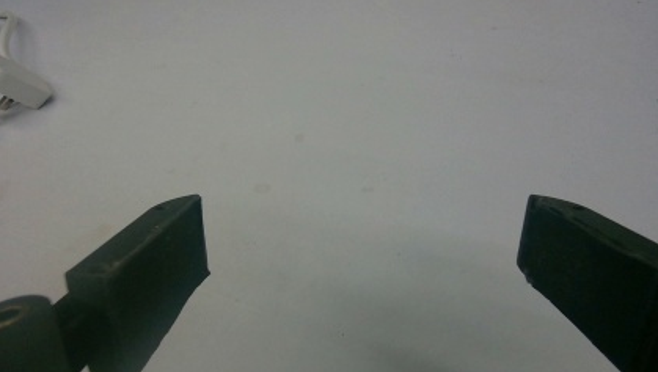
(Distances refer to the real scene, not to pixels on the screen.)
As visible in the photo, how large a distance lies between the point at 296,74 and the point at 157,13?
8.34 inches

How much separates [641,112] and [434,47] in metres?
0.138

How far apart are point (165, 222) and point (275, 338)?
0.282 feet

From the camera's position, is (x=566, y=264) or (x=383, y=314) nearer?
(x=566, y=264)

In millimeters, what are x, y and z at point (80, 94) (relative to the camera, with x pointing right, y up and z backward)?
(-202, 74, -275)

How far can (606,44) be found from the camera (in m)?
0.250

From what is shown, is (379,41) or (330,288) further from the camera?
(379,41)

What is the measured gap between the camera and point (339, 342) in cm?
13.7

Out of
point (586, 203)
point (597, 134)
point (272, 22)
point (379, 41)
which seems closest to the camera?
point (586, 203)

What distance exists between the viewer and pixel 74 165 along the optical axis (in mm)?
220

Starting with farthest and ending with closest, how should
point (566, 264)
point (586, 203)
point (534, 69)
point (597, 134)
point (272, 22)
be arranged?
point (272, 22), point (534, 69), point (597, 134), point (586, 203), point (566, 264)

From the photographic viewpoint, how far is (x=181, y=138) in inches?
8.90

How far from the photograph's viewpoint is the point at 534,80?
0.230 metres

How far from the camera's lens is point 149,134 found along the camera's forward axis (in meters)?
0.233

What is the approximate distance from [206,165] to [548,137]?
20.4cm

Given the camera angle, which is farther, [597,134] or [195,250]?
[597,134]

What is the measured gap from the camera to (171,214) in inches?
3.11

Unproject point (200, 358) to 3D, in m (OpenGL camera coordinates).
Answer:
(-0.053, -0.071, -0.138)

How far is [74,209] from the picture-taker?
0.642 ft

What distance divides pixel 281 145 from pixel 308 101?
45mm

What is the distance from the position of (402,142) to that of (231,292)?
0.127 metres

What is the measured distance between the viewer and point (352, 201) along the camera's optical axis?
18.1 cm

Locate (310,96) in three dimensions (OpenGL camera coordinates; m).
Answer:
(-0.013, 0.063, -0.242)
